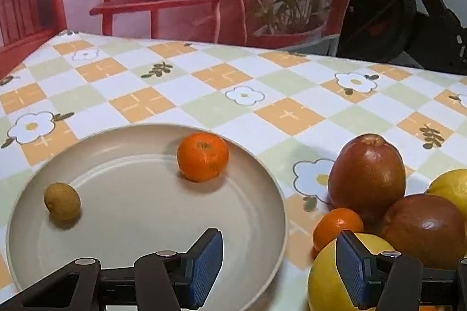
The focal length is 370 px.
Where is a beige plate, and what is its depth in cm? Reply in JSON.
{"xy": [129, 220], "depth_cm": 24.9}
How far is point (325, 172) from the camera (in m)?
0.325
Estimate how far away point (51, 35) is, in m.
0.656
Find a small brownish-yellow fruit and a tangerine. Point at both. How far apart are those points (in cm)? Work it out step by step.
Small brownish-yellow fruit: pixel (61, 205), depth ≈ 22.5 cm
Tangerine: pixel (202, 156), depth ≈ 27.3 cm
Offset in the image plane ≈ 10.0 cm
Depth offset = 27.3 - 22.5 = 4.8 cm
Distance = √(offset in the image plane² + depth offset²) = √(10.0² + 4.8²) = 11.1 cm
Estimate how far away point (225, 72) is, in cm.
45.0
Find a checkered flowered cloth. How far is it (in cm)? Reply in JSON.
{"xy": [265, 113], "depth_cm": 38.7}
